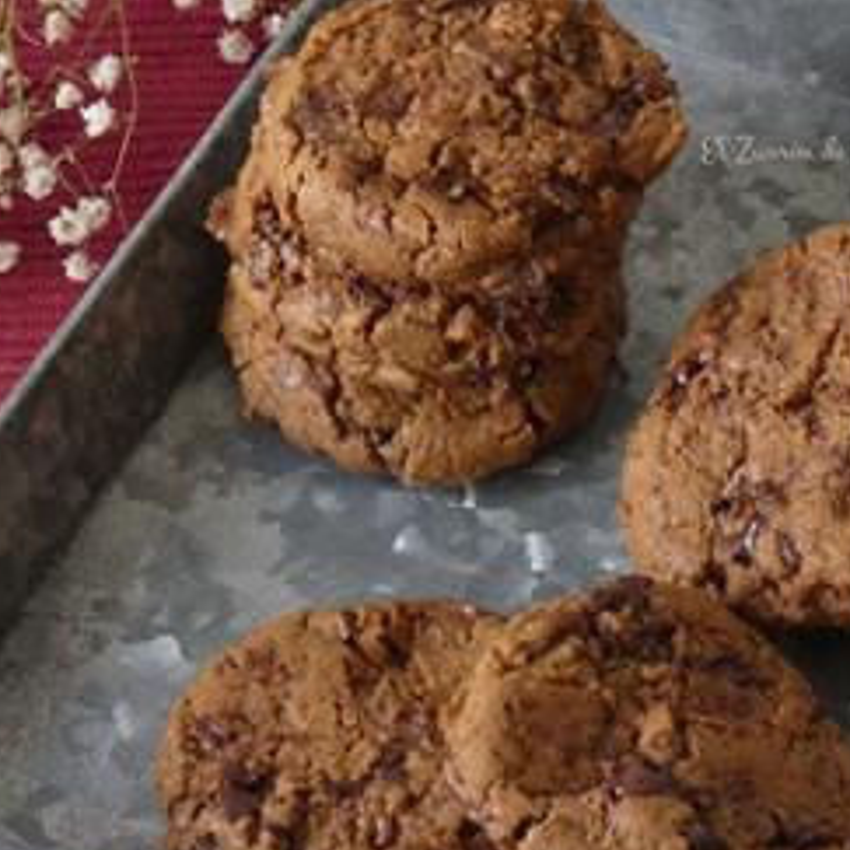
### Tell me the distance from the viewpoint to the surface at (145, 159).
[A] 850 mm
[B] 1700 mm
A

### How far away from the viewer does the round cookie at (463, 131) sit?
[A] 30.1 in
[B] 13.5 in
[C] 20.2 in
A

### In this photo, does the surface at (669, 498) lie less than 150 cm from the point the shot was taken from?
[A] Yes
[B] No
A

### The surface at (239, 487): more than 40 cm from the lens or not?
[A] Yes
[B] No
A

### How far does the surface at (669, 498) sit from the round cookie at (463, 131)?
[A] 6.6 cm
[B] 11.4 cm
A

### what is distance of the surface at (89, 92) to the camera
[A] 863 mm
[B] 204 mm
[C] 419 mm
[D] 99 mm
A

